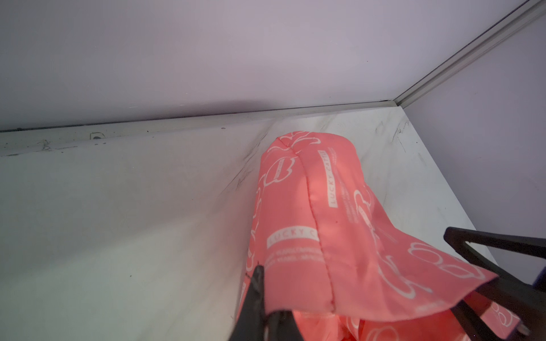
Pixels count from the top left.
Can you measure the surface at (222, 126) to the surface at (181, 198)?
9.8 cm.
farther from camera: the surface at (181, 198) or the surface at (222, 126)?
The surface at (222, 126).
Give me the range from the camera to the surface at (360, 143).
35.6 cm.
